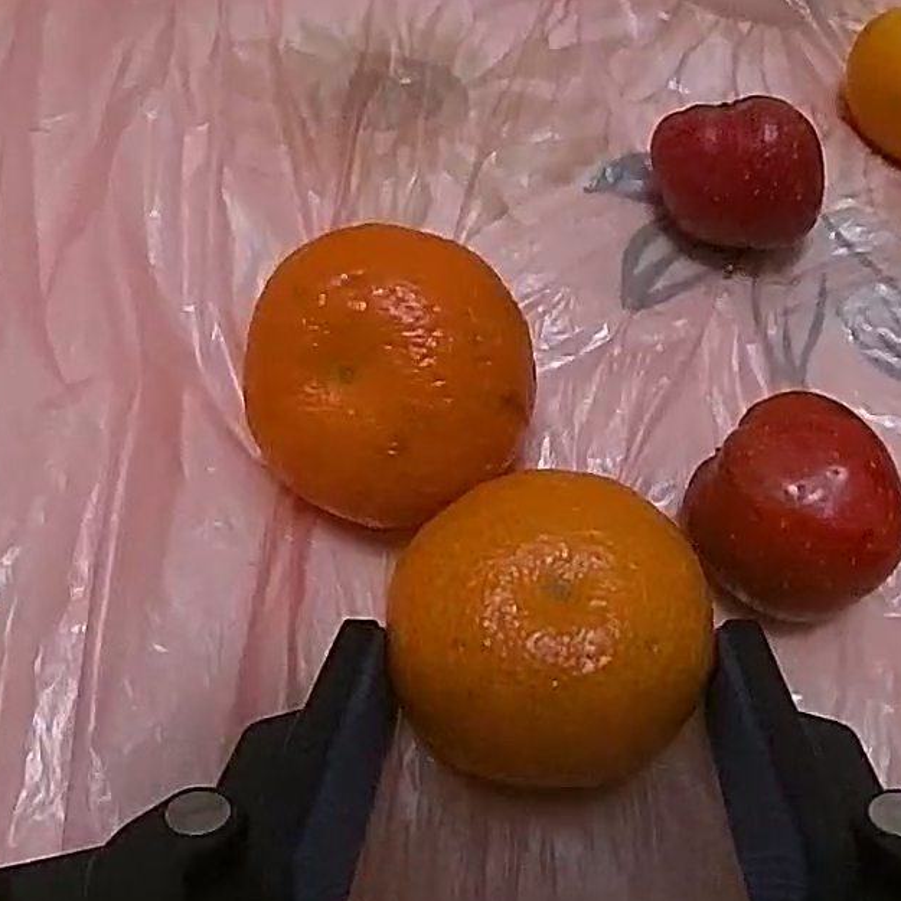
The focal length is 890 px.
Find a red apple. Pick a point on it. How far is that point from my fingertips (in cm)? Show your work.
Where the fingertips would meet: pixel (539, 647), depth ~ 13.1 cm
Red apple: pixel (797, 513), depth ~ 11.9 cm
Ahead = object depth - fingertip depth = 11.9 - 13.1 = -1.2 cm
Right of the fingertips ~ 3.6 cm
Down from the fingertips ~ -2.1 cm
Distance = sqrt(ahead**2 + right**2 + down**2) = sqrt((-1.2)**2 + 3.6**2 + (-2.1)**2) = 4.3 cm
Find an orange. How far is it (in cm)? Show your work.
Location: (549, 611)
Edge pixels: (388, 629), (711, 629)
Size in pixels = 711 - 388 = 323 px
Real size ~ 4.1 cm
Depth = focal length * real size / size in pixels = 890 * 4.1 / 323 = 11.3 cm
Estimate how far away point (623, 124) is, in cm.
17.6
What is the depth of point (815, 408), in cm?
12.6
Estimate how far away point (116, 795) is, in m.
0.103
